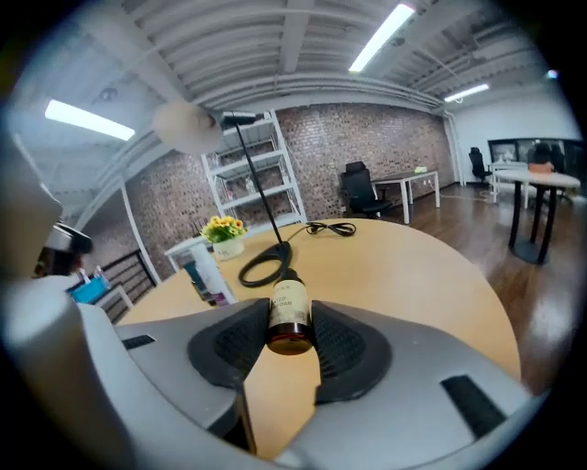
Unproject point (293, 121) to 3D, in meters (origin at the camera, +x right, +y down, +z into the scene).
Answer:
(0.056, -1.884, 2.052)

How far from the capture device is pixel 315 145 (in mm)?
2188

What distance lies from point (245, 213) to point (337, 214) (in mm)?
1643

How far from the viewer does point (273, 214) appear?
2.347 meters

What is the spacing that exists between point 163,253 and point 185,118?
3.135 m

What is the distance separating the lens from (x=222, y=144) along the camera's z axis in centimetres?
164.2

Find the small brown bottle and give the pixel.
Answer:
(288, 313)

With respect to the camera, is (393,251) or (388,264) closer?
(388,264)

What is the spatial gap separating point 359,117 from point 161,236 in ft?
15.019

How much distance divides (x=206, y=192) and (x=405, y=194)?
3.242 metres

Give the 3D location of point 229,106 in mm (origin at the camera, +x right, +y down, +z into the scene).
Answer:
(-1051, -2120, 1799)

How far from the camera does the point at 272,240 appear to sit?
62.7 cm

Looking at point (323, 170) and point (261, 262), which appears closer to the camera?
point (261, 262)

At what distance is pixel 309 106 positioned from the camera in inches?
79.32

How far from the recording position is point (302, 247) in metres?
0.455

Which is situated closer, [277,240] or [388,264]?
[388,264]

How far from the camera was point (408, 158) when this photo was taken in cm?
244.6

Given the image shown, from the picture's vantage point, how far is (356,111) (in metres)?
2.112
